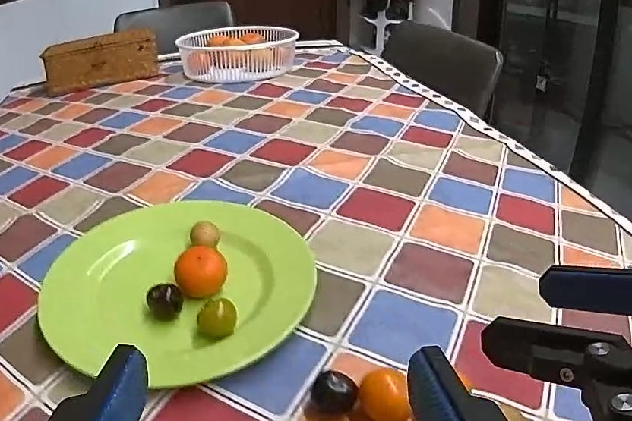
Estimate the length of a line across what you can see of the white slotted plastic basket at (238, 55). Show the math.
Real span ≈ 24.3 cm
Edge pixels: (177, 56), (296, 52)
Apparent span = sqrt((296 - 177)^2 + (56 - 52)^2) = 119 px
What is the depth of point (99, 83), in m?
0.935
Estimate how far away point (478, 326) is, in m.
0.323
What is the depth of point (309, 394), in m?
0.282
